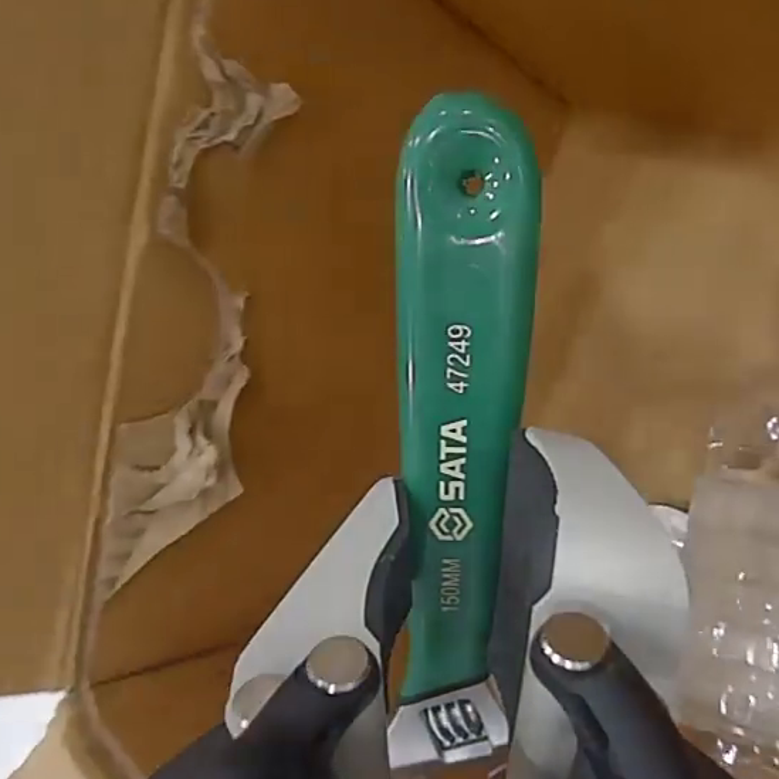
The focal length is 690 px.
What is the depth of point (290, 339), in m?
0.207
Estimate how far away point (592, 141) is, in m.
0.251
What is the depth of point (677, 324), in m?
0.239
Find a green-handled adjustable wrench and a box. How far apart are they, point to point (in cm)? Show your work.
Green-handled adjustable wrench: at (467, 192), depth ≈ 9.8 cm
Box: at (0, 109), depth ≈ 13.7 cm
Difference in the image plane ≈ 10.3 cm
Depth difference = 13.7 - 9.8 = 3.9 cm
Total distance = √(difference in the image plane² + depth difference²) = √(10.3² + 3.9²) = 11.0 cm
